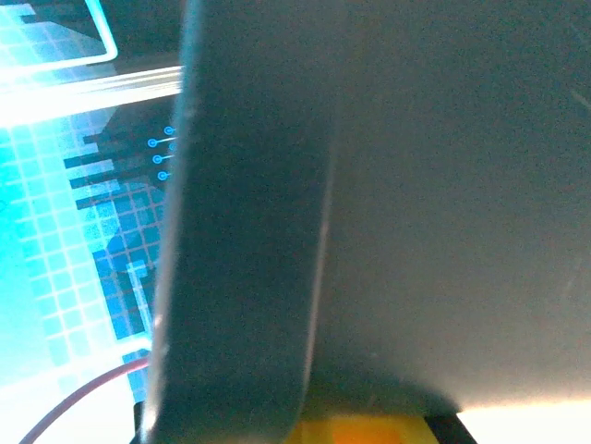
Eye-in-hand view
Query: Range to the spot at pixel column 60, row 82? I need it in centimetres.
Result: Around 68.8 cm.
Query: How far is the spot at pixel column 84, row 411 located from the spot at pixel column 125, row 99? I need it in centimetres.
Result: They're about 59.5 cm apart.
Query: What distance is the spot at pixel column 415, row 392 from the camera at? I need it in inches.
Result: It's 2.4 in away.
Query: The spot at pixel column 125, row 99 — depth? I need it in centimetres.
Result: 73.0 cm or so.
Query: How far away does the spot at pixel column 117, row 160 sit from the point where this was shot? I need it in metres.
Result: 0.725 m from the camera.
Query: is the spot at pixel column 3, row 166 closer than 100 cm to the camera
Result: yes
